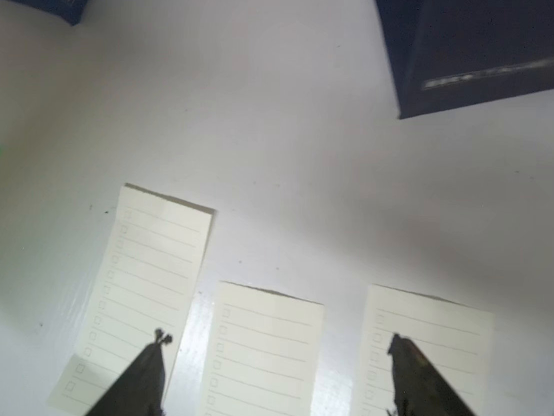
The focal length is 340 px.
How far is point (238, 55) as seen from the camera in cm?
23.0

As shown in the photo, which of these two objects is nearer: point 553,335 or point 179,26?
point 553,335

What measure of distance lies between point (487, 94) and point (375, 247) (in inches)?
4.21

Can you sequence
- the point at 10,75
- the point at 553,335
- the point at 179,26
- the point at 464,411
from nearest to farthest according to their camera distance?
the point at 464,411
the point at 553,335
the point at 179,26
the point at 10,75

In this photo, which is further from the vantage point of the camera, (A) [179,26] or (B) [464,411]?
(A) [179,26]

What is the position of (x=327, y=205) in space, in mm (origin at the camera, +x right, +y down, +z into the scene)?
(33, -2, 217)

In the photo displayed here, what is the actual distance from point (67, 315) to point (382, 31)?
282 mm

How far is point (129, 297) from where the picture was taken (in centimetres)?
23.7

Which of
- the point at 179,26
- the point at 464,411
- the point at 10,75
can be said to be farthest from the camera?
the point at 10,75

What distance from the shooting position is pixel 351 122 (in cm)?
21.7

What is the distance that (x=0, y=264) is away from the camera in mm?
254

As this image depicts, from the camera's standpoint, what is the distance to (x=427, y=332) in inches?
8.12

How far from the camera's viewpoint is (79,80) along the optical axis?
9.85 inches

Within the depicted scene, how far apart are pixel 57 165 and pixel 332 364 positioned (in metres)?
0.23

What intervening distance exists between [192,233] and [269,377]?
9.8cm

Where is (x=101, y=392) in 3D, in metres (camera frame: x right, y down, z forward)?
(-0.118, 0.114, 0.237)

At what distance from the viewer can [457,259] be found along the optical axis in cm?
20.5

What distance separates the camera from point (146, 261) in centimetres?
23.5

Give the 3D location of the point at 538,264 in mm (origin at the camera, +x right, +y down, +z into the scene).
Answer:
(149, 29, 198)

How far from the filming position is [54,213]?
0.25 m

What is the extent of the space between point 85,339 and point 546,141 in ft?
1.05

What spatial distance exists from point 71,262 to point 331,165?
196 mm

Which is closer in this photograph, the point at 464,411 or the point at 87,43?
the point at 464,411
